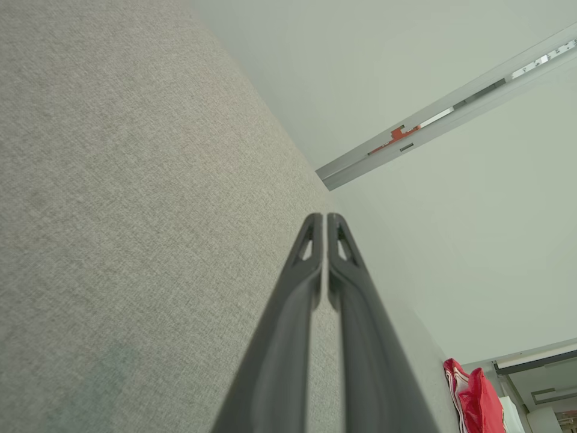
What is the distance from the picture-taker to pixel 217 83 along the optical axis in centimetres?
32.9

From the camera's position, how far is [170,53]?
0.287m

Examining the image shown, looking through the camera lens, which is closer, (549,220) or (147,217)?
(147,217)

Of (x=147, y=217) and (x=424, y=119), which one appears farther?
(x=424, y=119)

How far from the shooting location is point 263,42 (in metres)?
0.648

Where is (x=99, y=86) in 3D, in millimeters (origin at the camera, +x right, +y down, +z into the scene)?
(-129, -89, 206)

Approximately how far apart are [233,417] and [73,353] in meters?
0.132

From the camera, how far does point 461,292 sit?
0.932 metres

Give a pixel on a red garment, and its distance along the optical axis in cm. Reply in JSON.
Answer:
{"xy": [478, 399], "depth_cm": 50.2}

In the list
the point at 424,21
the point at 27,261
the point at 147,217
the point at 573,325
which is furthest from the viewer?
the point at 573,325

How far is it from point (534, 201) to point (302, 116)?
25.53 inches

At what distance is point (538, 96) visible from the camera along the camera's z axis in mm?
577

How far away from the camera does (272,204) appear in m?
0.304

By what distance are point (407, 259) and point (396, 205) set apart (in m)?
0.206

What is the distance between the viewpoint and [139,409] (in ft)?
0.500

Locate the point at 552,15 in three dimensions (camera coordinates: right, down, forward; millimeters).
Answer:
(515, -394, 495)

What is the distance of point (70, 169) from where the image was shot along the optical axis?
169 mm

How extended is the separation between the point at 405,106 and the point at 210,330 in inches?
25.68
